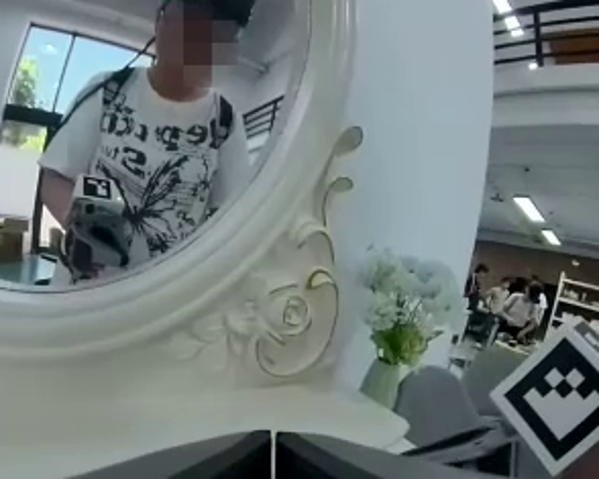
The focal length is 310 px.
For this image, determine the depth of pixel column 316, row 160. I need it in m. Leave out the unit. 0.327
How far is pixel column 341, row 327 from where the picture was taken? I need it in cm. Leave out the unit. 40.2
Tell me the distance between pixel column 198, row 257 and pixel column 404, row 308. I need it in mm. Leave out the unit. 245
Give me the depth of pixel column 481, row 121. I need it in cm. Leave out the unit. 74.2
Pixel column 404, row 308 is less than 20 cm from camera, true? No.
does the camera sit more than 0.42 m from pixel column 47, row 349 No.
